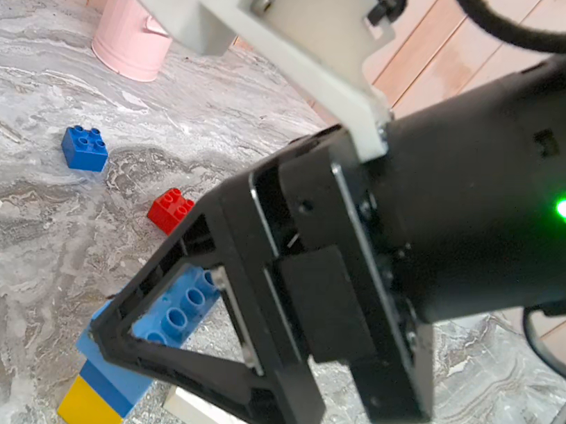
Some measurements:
In the real scene, the surface at (244, 314) and the surface at (81, 2) are separated by 26 inches, point to point.
From where the picture was taken, the surface at (37, 57) is about 18 inches away.
The nearer to the camera, of the surface at (168, 174) and the surface at (244, 314), is the surface at (244, 314).
Between the surface at (164, 170) and the surface at (81, 2), the nearer to the camera turns out to be the surface at (164, 170).
